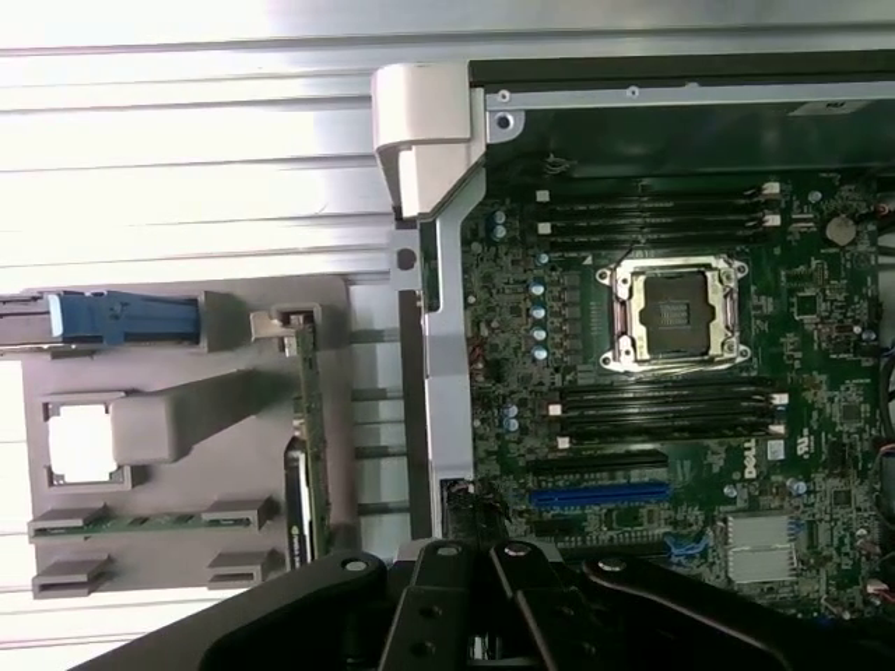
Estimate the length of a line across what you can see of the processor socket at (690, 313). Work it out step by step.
Physical size ≈ 8.3 cm
Endpoints: (613, 317), (737, 312)
Apparent size = √((737 − 613)² + (317 − 312)²) = 124 px
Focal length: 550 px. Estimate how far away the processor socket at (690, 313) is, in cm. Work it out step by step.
Distance from the camera = focal length × physical size ÷ apparent size = 550 × 8.3 ÷ 124 = 36.8 cm
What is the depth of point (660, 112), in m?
0.22
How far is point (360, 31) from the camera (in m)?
0.36
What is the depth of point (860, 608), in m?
0.38
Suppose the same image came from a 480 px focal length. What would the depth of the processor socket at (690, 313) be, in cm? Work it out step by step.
Distance from the camera = focal length × physical size ÷ apparent size = 480 × 8.3 ÷ 124 = 32.1 cm
